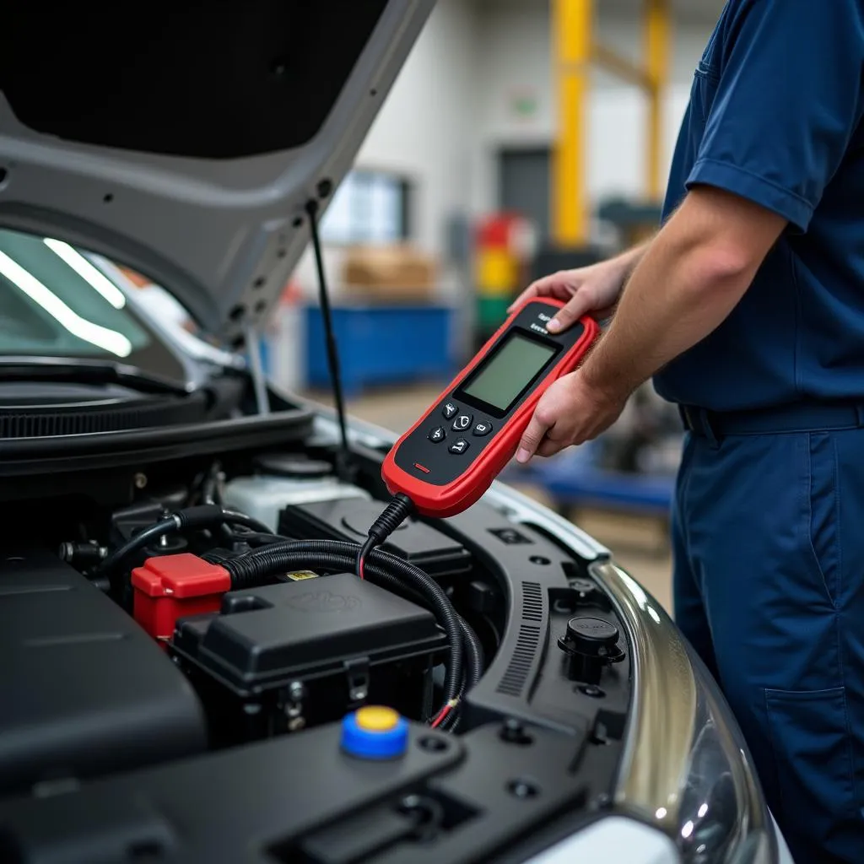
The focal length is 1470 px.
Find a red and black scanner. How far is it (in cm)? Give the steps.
Location: (484, 411)
Edge pixels: (412, 501), (563, 304)
Size in the image = sqrt((563 - 412)^2 + (501 - 304)^2) = 248 px
True size: about 27.1 cm
Distance from the camera = focal length * true size / size in the image = 1470 * 27.1 / 248 = 160.6 cm
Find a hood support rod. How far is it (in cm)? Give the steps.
Location: (332, 348)
Edge pixels: (311, 201), (348, 480)
Size in the image = sqrt((348 - 311)^2 + (480 - 201)^2) = 281 px
True size: about 35.6 cm
Distance from the camera = focal length * true size / size in the image = 1470 * 35.6 / 281 = 186.2 cm
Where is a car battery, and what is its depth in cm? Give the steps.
Location: (308, 654)
Edge pixels: (180, 664), (445, 644)
Size in the image = sqrt((445 - 180)^2 + (664 - 644)^2) = 266 px
True size: about 23.1 cm
Distance from the camera = focal length * true size / size in the image = 1470 * 23.1 / 266 = 127.7 cm
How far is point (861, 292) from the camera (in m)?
1.476
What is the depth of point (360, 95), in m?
1.772
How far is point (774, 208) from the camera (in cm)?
132.6
